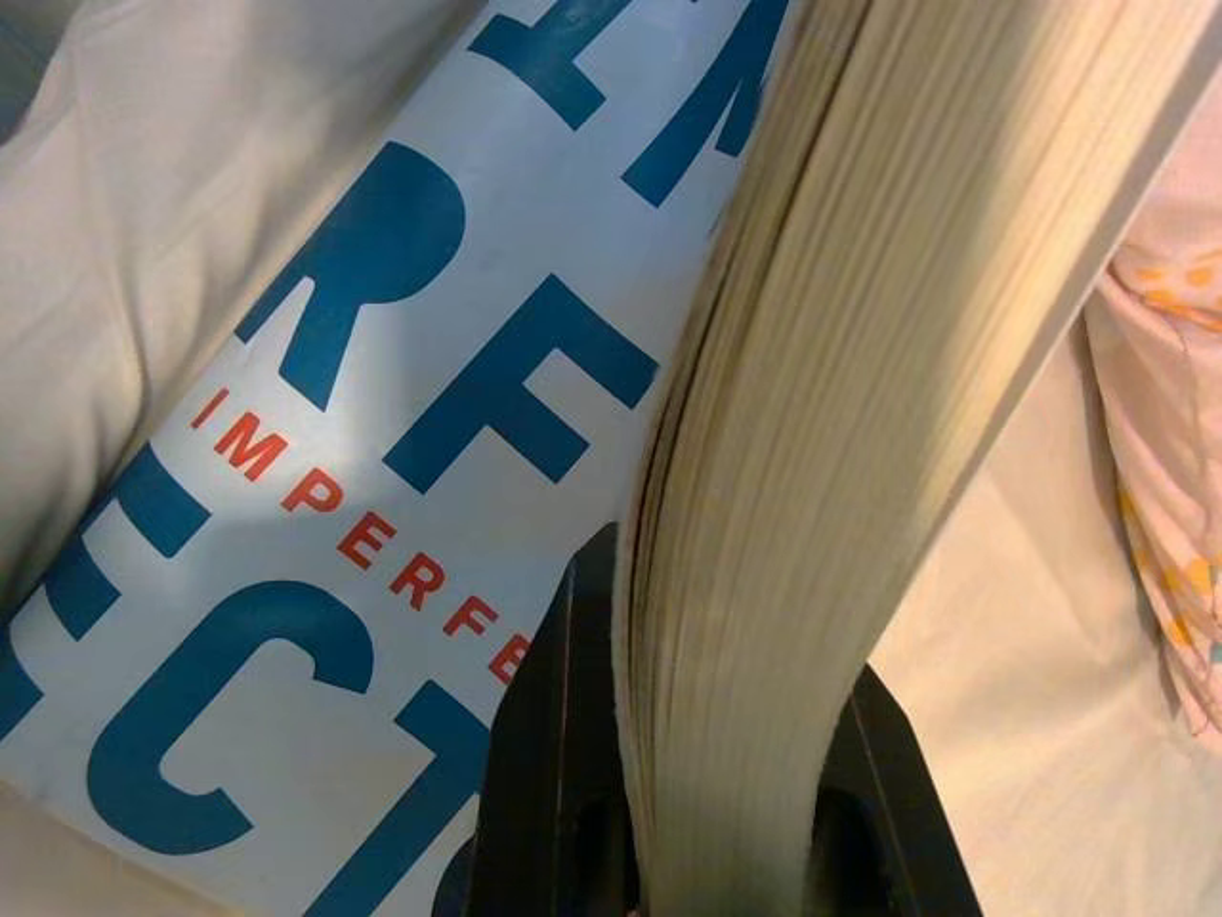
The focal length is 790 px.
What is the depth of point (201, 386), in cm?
12.2
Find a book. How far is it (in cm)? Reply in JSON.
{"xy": [951, 163], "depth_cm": 5.5}
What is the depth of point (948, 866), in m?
0.06
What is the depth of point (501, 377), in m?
0.12
